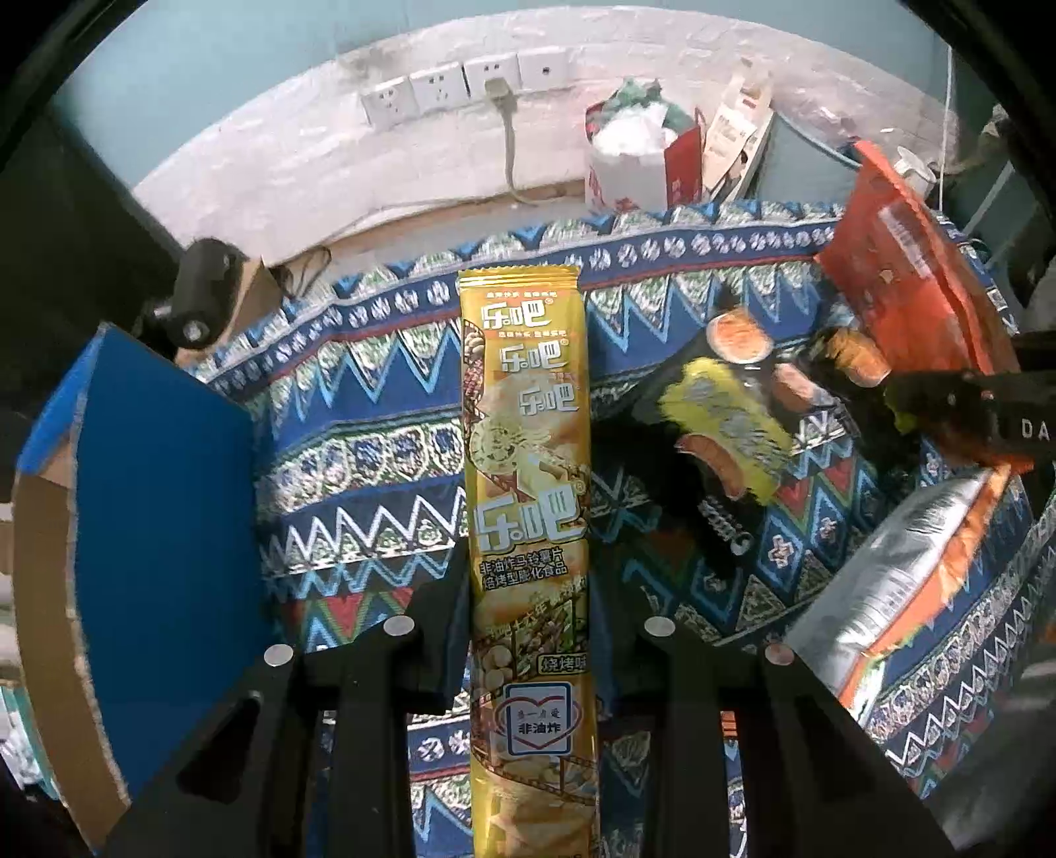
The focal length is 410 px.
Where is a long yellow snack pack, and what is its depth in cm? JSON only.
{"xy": [528, 476], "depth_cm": 10.8}
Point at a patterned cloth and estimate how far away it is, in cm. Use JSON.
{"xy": [357, 462], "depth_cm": 16.5}
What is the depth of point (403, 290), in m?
0.190
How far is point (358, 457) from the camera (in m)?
0.166
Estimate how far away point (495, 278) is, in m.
0.130
